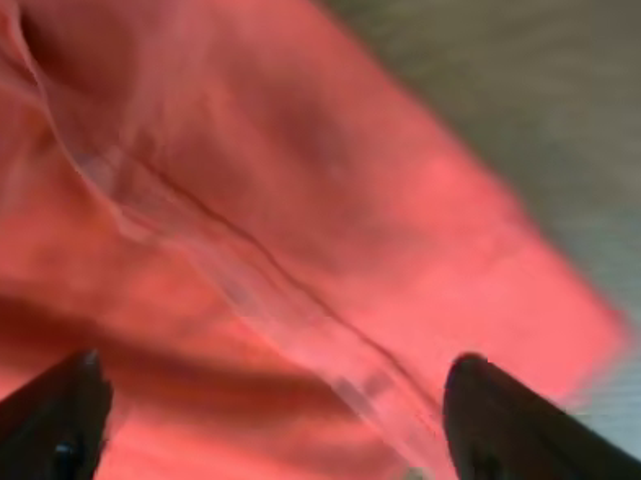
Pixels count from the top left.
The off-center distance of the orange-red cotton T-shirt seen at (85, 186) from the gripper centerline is 2.7 inches left.
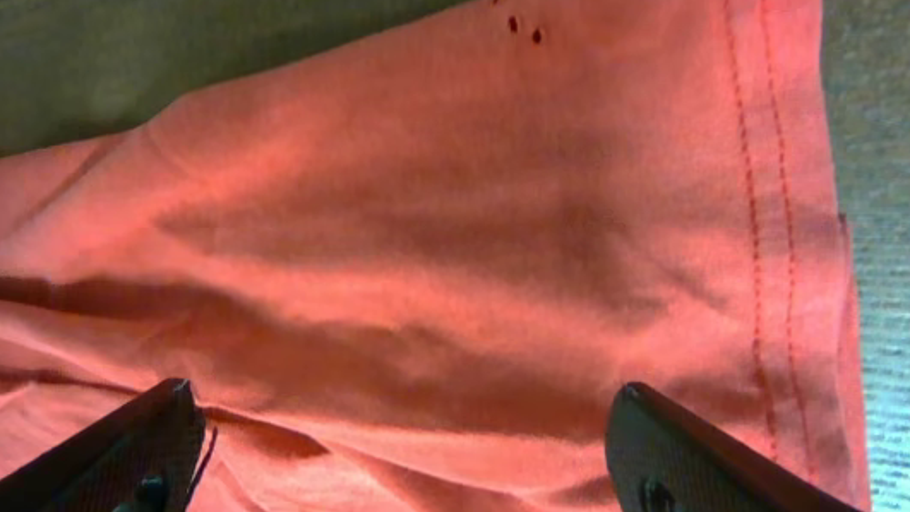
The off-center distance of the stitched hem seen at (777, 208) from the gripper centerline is 3.0 inches right.
